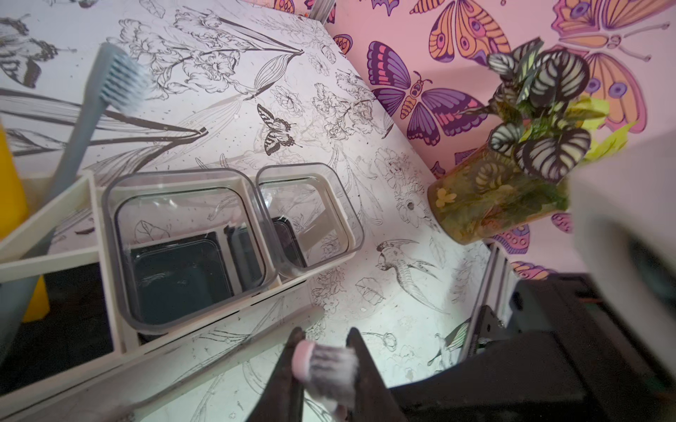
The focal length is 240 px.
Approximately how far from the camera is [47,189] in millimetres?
103

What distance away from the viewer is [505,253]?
1.930ft

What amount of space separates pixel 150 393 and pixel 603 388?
0.24 metres

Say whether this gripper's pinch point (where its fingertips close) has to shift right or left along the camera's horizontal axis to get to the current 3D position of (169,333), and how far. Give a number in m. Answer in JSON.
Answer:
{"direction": "left", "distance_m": 0.073}

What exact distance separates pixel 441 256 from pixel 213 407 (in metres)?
0.40

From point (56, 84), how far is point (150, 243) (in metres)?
0.18

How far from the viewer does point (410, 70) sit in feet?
1.87

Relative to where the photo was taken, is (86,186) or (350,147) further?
(350,147)

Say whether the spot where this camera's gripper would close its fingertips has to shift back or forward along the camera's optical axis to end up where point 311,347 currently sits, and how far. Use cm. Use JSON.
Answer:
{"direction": "back", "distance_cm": 2.2}

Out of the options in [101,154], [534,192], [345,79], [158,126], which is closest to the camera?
[101,154]

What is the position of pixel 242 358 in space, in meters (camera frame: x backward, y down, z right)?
(-0.202, 0.121, -0.072)

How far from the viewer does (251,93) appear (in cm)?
36.9

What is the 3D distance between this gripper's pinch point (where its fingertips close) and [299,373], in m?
0.03

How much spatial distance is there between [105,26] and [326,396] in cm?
42.8

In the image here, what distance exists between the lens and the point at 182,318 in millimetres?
115

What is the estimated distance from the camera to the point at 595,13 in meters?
0.38

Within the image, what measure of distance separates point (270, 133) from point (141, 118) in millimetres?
151

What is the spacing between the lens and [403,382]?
279 mm

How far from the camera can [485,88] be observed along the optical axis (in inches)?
19.45

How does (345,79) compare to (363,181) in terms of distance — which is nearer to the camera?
(363,181)

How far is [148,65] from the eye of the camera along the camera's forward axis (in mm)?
292

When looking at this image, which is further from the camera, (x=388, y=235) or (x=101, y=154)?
(x=388, y=235)

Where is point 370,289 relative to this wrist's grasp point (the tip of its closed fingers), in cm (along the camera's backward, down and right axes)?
(-22.1, 5.4, 5.8)

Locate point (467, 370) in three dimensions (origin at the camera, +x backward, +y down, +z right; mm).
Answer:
(-85, 55, 50)

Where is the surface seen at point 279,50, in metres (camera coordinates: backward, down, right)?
(-0.468, -0.289, -0.094)

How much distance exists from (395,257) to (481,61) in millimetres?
426

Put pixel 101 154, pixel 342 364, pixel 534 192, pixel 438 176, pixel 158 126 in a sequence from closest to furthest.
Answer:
1. pixel 342 364
2. pixel 101 154
3. pixel 158 126
4. pixel 534 192
5. pixel 438 176
